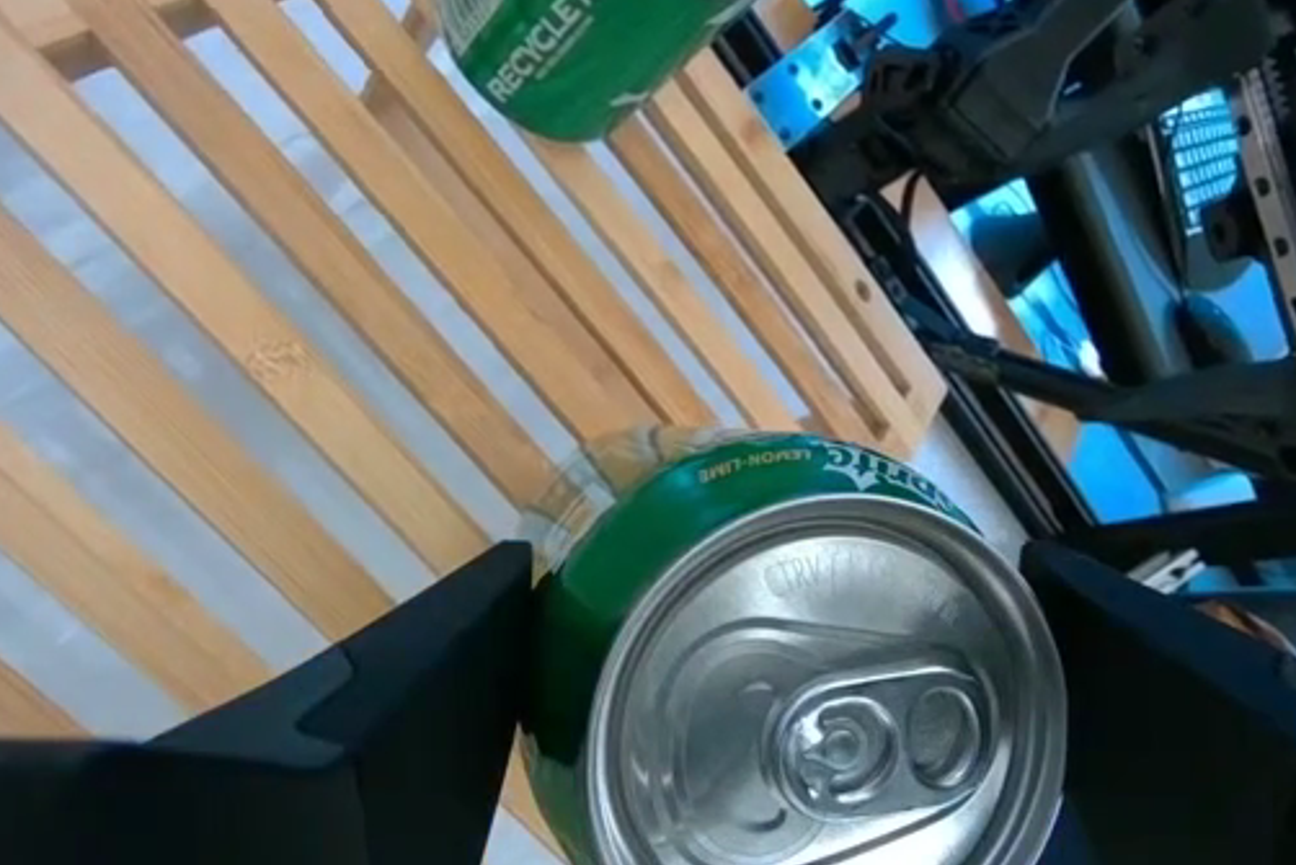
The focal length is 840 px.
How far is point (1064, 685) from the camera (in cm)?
8.5
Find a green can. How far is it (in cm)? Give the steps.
Pixel: (793, 729)
Edge pixels: (534, 660), (1058, 671)
Span in the image = sqrt((1058 - 534)^2 + (671 - 660)^2) = 524 px
Actual span ≈ 5.5 cm
Depth = focal length * actual span / span in the image = 840 * 5.5 / 524 = 8.8 cm
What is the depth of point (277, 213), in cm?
18.6
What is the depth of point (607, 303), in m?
0.236
